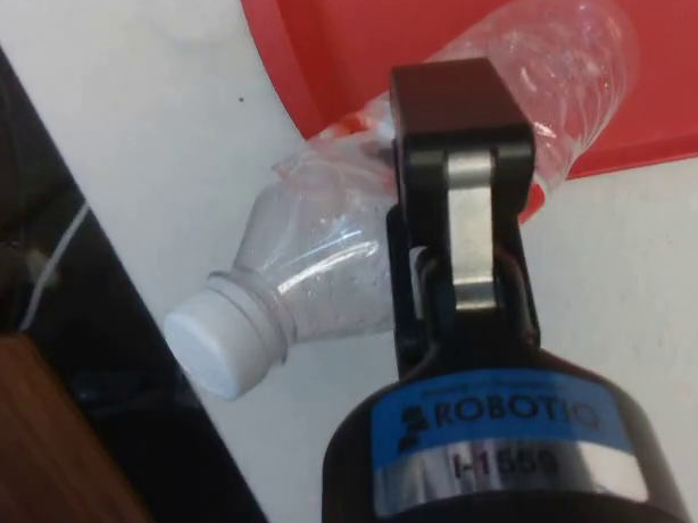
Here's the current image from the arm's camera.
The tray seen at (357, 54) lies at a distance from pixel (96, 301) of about 1482 millimeters.
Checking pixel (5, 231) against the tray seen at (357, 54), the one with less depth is the tray seen at (357, 54).
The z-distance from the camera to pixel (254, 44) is 450 millimeters.
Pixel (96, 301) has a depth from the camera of 1749 millimeters.
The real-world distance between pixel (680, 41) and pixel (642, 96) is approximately 34 millimeters.
